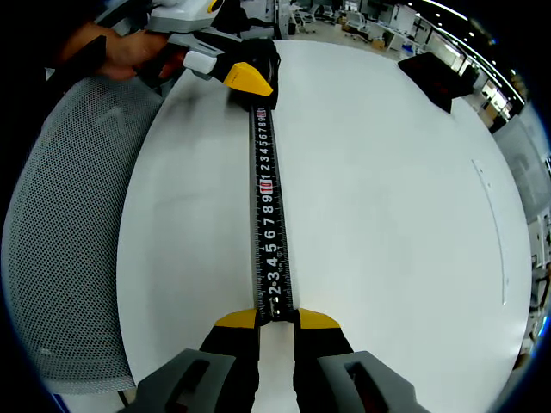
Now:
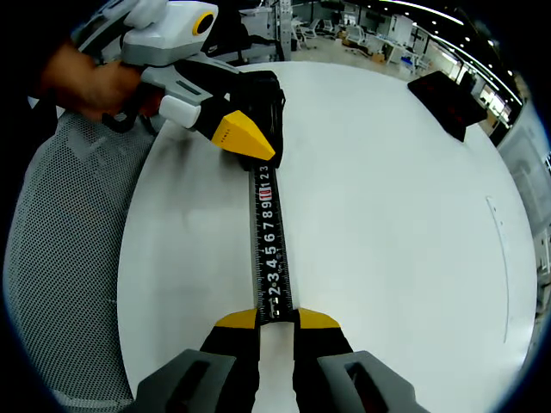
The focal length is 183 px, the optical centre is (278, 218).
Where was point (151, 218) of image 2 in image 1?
[159, 158]
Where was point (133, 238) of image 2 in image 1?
[140, 178]
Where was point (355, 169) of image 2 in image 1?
[341, 118]
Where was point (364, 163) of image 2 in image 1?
[350, 115]
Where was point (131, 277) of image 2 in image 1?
[134, 210]
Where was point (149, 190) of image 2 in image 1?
[158, 139]
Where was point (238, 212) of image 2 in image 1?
[238, 145]
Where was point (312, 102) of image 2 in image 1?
[305, 71]
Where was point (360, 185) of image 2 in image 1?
[345, 130]
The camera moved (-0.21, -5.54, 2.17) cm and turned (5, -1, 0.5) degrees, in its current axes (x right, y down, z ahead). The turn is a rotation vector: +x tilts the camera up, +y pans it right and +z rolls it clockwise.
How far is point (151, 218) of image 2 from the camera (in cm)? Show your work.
In image 1: (159, 158)
Lens distortion: too large to triangulate
Estimated depth: about 16.8 cm
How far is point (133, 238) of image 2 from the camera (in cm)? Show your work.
In image 1: (140, 178)
Lens distortion: too large to triangulate
Estimated depth: about 15.7 cm
